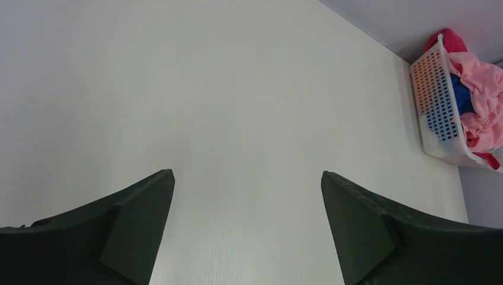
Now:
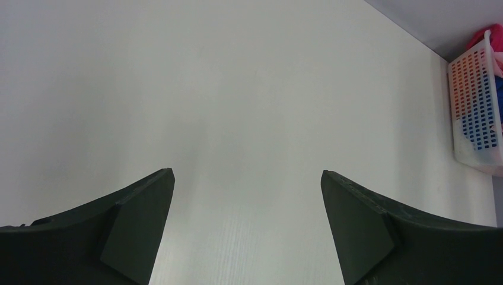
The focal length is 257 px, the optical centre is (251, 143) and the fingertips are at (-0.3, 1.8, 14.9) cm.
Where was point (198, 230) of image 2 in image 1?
[186, 235]
